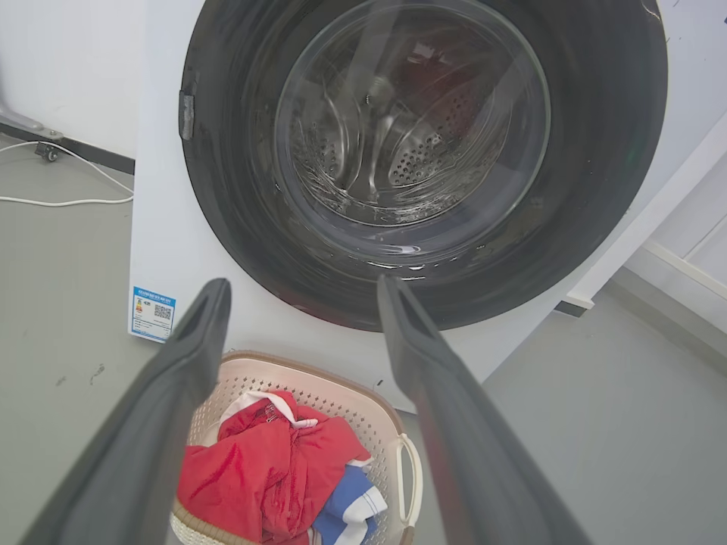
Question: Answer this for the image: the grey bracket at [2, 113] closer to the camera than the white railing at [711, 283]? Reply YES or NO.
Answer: YES

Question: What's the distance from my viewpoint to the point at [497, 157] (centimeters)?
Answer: 46.8 centimeters

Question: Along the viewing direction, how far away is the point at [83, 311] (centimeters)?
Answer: 63.0 centimeters

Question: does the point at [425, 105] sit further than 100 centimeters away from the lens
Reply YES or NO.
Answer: NO

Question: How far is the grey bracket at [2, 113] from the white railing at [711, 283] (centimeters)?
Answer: 247.4 centimeters

